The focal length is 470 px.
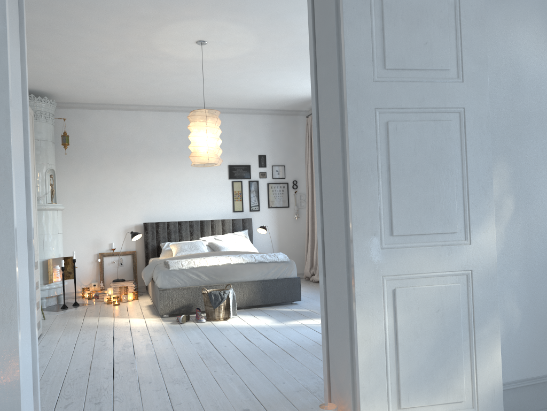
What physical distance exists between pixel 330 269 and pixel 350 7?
45.5 inches

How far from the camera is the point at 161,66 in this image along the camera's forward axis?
540 cm

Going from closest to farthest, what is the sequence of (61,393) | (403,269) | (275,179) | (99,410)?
(403,269)
(99,410)
(61,393)
(275,179)

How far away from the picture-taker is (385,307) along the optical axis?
6.64 feet

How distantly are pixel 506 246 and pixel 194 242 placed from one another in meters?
4.95

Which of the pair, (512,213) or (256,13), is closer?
(512,213)

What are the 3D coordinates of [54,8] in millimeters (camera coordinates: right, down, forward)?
(-1793, -1677, 3874)

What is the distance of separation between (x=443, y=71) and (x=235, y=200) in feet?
18.8

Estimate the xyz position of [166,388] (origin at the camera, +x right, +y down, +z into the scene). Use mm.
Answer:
(-669, 1091, 2974)

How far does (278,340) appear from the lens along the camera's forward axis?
400 centimetres

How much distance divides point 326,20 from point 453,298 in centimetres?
137

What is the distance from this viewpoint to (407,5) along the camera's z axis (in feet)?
6.76

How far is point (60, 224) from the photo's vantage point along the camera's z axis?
20.8ft

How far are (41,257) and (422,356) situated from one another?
5.41 m

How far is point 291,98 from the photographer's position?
7.15m

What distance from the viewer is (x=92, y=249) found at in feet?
22.8

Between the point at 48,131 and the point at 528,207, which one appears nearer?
the point at 528,207

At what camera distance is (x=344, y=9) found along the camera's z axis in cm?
201

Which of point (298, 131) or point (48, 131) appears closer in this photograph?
point (48, 131)

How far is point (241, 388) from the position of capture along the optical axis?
2907mm

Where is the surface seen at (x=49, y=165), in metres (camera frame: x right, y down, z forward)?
(-2.96, -0.64, 6.28)

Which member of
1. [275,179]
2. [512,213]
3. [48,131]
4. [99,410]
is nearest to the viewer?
[512,213]

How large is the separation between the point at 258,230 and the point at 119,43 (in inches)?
136
